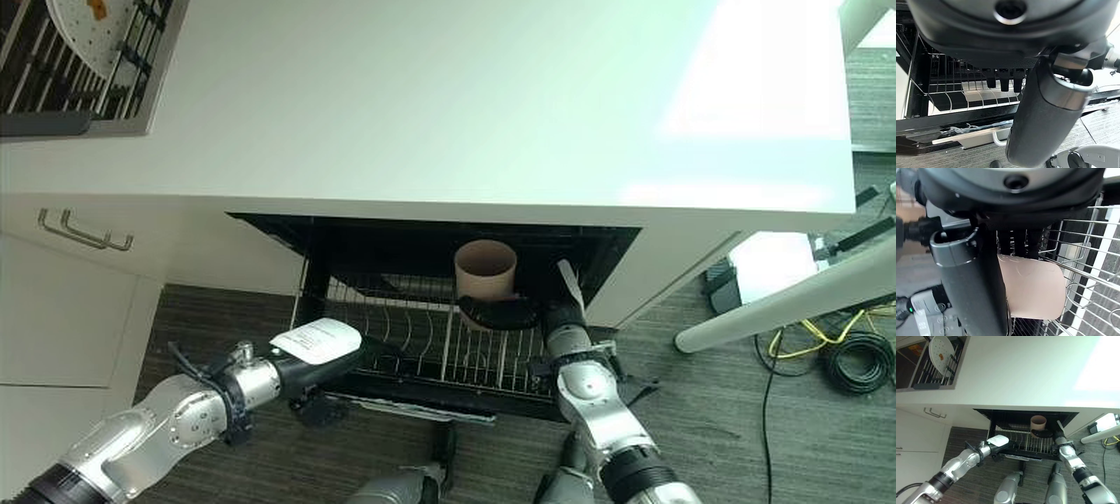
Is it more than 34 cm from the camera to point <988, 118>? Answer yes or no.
No.
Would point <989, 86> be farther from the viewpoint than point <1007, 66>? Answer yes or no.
Yes.
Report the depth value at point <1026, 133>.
~6.8 cm.
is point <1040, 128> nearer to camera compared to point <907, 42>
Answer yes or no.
Yes.
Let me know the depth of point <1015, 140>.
~7.7 cm.
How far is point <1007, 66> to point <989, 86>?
~8.3 cm.
